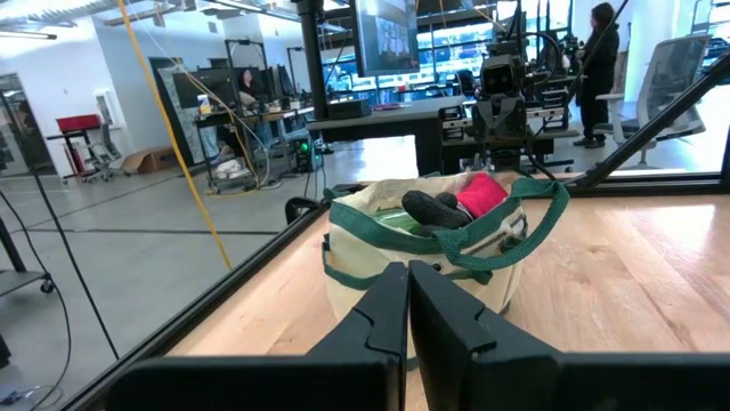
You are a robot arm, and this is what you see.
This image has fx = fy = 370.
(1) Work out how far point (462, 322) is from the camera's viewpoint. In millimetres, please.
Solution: Its depth is about 69 millimetres.
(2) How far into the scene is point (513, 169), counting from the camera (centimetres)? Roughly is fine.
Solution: The camera is 71 centimetres from point (513, 169).
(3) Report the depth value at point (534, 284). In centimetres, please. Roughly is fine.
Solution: 44 centimetres, roughly.
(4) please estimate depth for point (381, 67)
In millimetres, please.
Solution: I'd say 1116 millimetres.
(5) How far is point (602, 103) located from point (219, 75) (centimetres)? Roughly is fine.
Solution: Looks like 425 centimetres.
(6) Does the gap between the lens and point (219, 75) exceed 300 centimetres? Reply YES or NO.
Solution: YES
